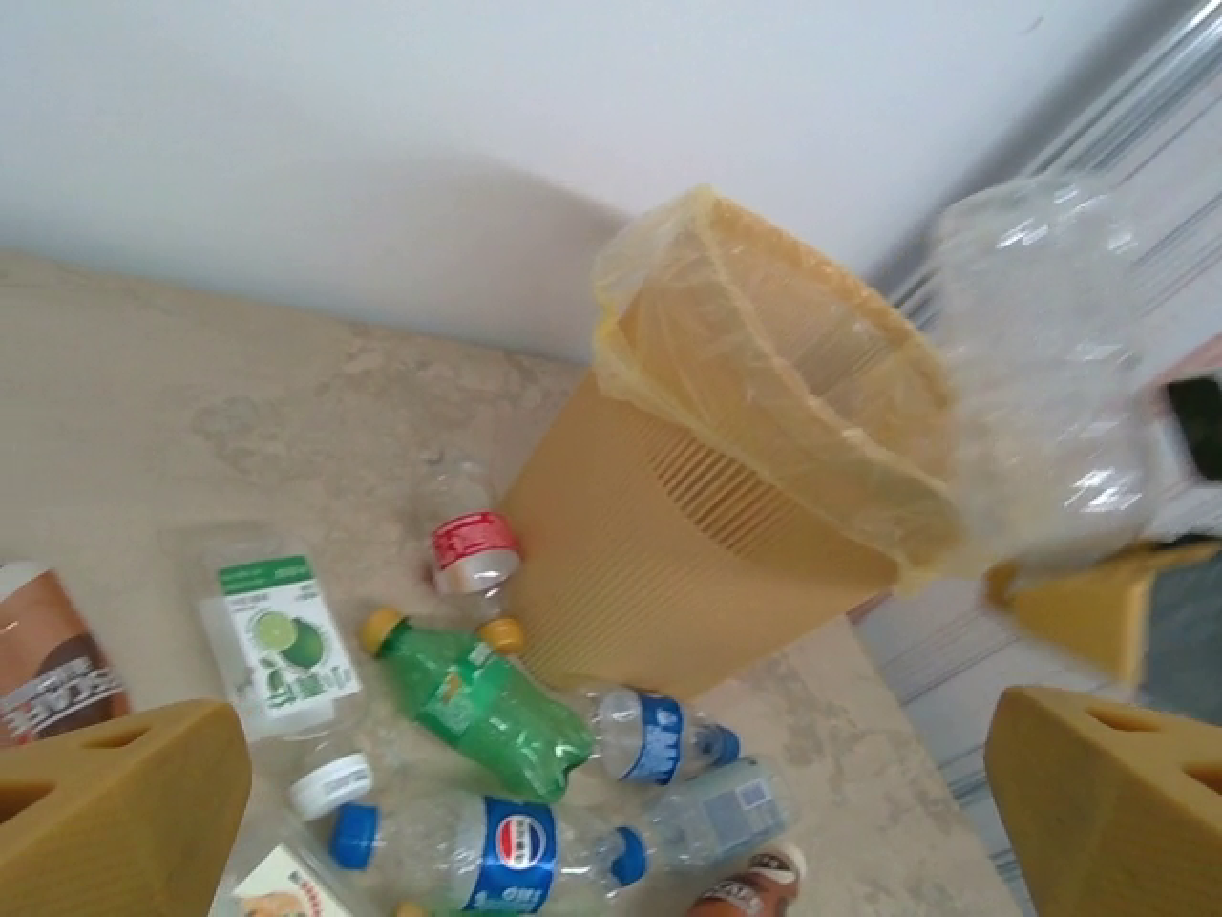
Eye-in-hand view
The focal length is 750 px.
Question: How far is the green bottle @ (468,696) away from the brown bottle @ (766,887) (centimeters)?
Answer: 23.3 centimeters.

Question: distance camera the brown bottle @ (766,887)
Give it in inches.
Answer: 18.8 inches.

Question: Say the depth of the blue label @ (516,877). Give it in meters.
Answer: 0.385 meters.

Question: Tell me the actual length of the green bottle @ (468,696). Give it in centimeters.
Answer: 15.5 centimeters.

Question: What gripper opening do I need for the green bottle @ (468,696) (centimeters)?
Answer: 5.9 centimeters.

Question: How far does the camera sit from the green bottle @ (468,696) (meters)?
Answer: 0.442 meters.

